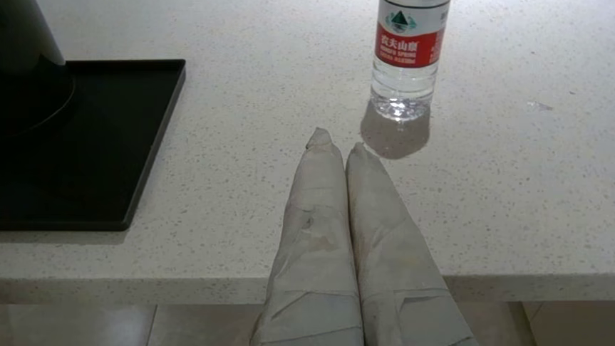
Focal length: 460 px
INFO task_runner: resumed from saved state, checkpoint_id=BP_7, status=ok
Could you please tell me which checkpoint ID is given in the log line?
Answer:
The checkpoint ID is BP_7.
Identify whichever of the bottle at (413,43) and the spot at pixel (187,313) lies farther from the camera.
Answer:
The spot at pixel (187,313)
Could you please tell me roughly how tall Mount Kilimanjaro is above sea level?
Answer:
Mount Kilimanjaro is about 5,895 metres tall.
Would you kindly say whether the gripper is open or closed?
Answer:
The gripper looks closed, or very nearly so.
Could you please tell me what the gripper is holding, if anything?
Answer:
Nothing.
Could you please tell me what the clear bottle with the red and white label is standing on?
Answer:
On the pale speckled countertop.
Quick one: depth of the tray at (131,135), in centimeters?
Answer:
Approximately 44.4 cm
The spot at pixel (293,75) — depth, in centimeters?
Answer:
Approximately 52.5 cm
